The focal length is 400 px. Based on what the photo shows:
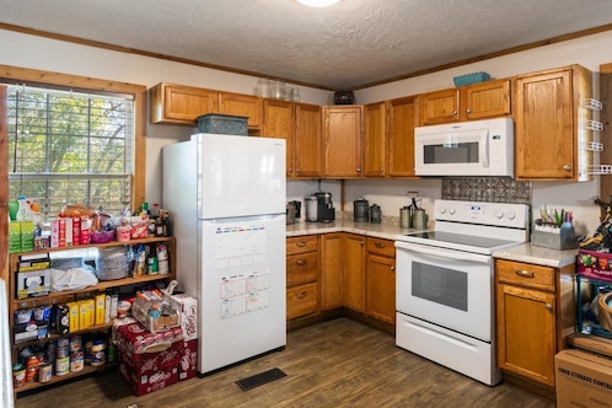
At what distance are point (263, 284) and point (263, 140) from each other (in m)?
1.12

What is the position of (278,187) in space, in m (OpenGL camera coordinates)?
(-0.23, 0.14, -3.16)

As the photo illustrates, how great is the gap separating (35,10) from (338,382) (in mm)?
3129

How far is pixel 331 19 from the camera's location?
2575 mm

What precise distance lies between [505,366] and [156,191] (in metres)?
2.92

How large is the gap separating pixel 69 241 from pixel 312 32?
2239mm

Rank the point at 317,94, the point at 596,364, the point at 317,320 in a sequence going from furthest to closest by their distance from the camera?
the point at 317,94, the point at 317,320, the point at 596,364

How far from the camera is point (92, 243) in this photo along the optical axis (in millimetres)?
2713

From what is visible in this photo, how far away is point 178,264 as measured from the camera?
3.08 m

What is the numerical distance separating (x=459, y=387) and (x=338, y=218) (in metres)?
2.20

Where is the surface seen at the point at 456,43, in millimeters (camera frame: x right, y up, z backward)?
(1181, 1266, -3100)

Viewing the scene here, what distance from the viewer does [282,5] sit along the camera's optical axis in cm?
236

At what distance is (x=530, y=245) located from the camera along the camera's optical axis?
292 centimetres

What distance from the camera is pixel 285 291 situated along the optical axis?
11.1 feet

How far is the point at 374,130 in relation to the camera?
3975 mm

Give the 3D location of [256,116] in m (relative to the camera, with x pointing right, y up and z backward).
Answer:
(-0.46, 0.81, -3.60)

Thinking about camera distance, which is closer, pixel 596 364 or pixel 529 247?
pixel 596 364

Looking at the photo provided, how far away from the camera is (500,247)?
2.80 meters

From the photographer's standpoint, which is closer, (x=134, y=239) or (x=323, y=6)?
(x=323, y=6)

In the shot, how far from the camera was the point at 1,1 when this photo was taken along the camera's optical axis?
225 centimetres

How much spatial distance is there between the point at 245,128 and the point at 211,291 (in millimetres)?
1323

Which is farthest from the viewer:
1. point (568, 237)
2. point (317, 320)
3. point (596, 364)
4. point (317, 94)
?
point (317, 94)

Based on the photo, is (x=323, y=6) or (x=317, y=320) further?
(x=317, y=320)
